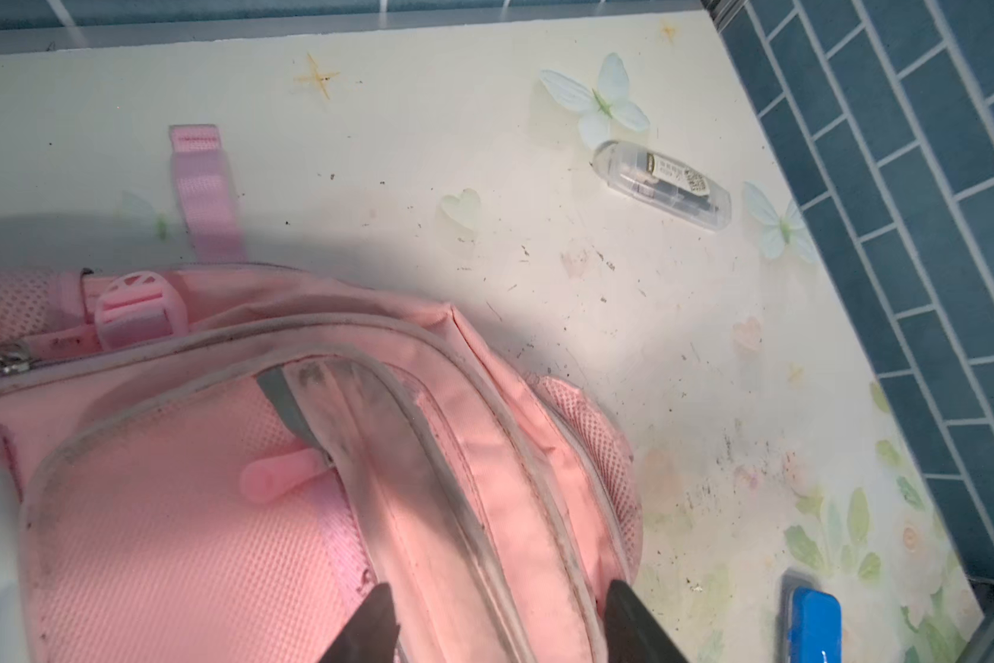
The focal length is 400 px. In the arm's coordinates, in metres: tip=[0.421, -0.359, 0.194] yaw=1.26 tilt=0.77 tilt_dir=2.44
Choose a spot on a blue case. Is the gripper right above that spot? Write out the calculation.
Blue case: pixel (812, 634)
Spot straight below the gripper: (435, 554)
Gap right in the image ≈ 0.341 m
Gap up in the image ≈ -0.095 m
Image right, in the arm's axes = (cos(yaw), sin(yaw)) = (cos(1.26), sin(1.26)) = (0.306, 0.952)
Image up, in the arm's axes = (-sin(yaw), cos(yaw)) = (-0.952, 0.306)
Move = gap right × image right + gap up × image up = 0.341 × (0.306, 0.952) + (-0.095) × (-0.952, 0.306) = (0.195, 0.296) m
New position = tip + move = (0.421, -0.359) + (0.195, 0.296) = (0.616, -0.063) m
Length of the move = √(0.195² + 0.296²) = 0.354 m
Lined up (within 0.02 m)? 0.354 ≥ 0.02, so no
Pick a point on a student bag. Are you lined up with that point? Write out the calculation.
Student bag: pixel (177, 523)
Spot straight below the gripper: (435, 554)
Gap right in the image ≈ -0.091 m
Gap up in the image ≈ 0.012 m
Image right, in the arm's axes = (cos(yaw), sin(yaw)) = (cos(1.26), sin(1.26)) = (0.306, 0.952)
Image up, in the arm's axes = (-sin(yaw), cos(yaw)) = (-0.952, 0.306)
Move = gap right × image right + gap up × image up = -0.091 × (0.306, 0.952) + 0.012 × (-0.952, 0.306) = (-0.039, -0.083) m
New position = tip + move = (0.421, -0.359) + (-0.039, -0.083) = (0.382, -0.442) m
Length of the move = √((-0.039)² + (-0.083)²) = 0.092 m
Lined up (within 0.02 m)? 0.092 ≥ 0.02, so no
